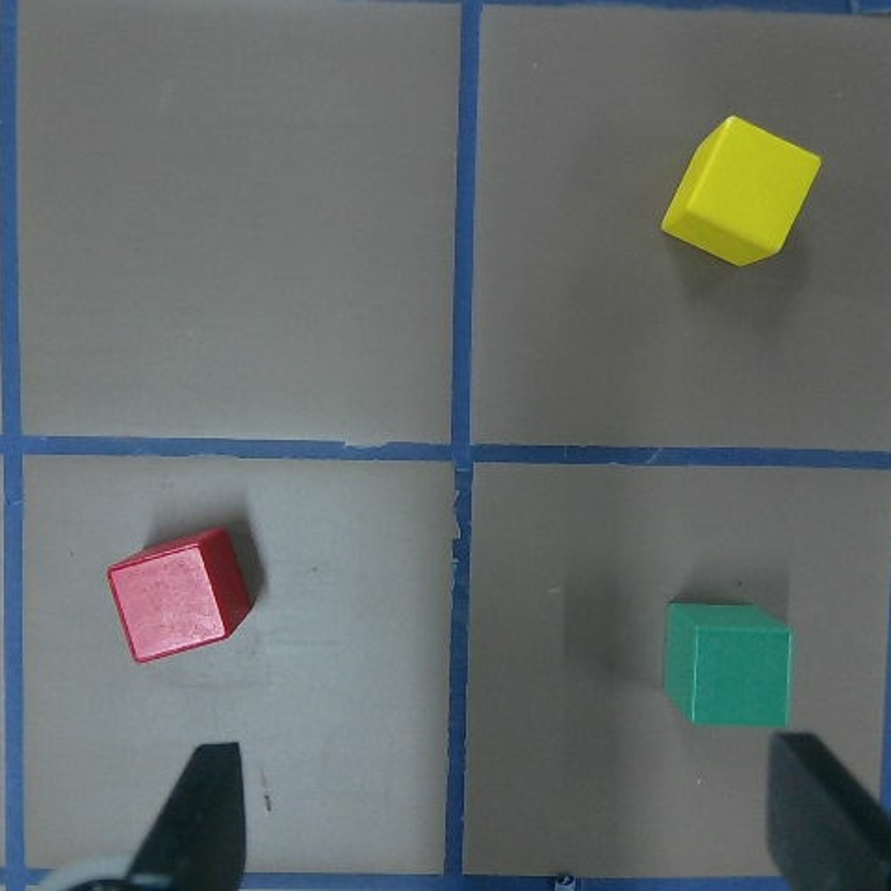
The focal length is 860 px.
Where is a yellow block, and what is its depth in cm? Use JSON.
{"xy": [739, 192], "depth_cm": 40.9}
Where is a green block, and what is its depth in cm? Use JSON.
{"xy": [728, 663], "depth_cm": 42.2}
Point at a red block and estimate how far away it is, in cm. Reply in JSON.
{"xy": [179, 594], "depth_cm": 41.6}
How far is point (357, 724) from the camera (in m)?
0.474
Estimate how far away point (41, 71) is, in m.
0.450
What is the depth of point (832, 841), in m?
0.121
